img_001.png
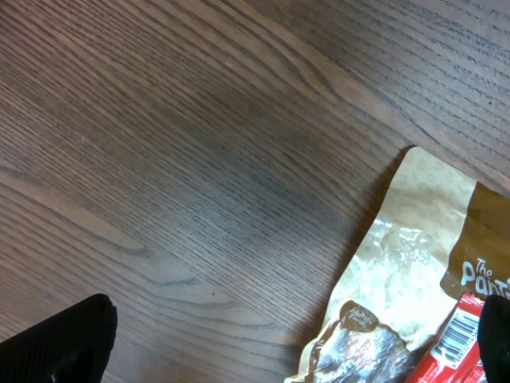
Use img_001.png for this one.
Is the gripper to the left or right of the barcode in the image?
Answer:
Left
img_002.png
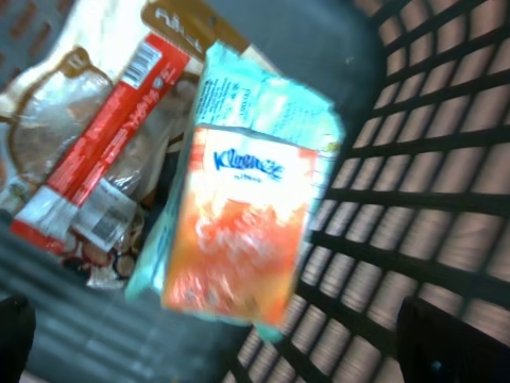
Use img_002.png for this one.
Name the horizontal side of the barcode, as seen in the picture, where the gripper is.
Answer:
Right
